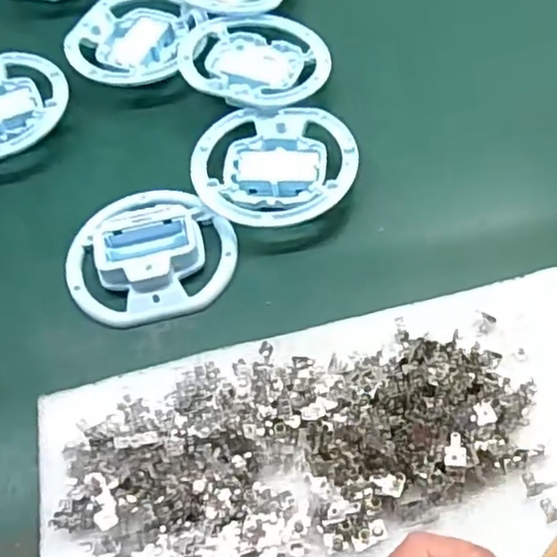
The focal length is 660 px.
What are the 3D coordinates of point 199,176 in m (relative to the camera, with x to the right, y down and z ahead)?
(-0.050, -0.064, 0.447)

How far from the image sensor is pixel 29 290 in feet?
1.414

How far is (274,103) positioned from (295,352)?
197 mm

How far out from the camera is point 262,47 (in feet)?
1.725

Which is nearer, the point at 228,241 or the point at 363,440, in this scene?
the point at 363,440

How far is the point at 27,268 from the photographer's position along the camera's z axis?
0.442 m

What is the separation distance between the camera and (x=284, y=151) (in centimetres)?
46.4

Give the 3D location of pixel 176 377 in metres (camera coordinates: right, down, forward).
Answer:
(-0.056, 0.056, 0.366)

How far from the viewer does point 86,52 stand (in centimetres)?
54.5

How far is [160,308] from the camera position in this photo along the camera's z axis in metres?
0.408

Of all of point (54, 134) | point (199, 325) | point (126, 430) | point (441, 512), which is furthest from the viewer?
point (54, 134)

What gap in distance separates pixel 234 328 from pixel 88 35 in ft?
0.956

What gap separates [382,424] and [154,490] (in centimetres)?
11.9

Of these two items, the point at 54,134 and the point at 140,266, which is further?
the point at 54,134

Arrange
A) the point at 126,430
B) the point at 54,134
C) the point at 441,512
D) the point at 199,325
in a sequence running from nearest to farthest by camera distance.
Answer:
the point at 441,512 → the point at 126,430 → the point at 199,325 → the point at 54,134

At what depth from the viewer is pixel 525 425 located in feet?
1.066

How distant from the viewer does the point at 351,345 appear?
14.36 inches

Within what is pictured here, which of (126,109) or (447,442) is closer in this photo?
(447,442)

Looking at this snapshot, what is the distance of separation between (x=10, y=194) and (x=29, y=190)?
1.2 cm

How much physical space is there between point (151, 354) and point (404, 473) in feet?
0.550

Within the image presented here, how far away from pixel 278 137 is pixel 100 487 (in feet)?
0.866

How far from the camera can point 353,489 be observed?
30.7 cm

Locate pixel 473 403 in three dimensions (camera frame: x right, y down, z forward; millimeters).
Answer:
(101, 64, 324)
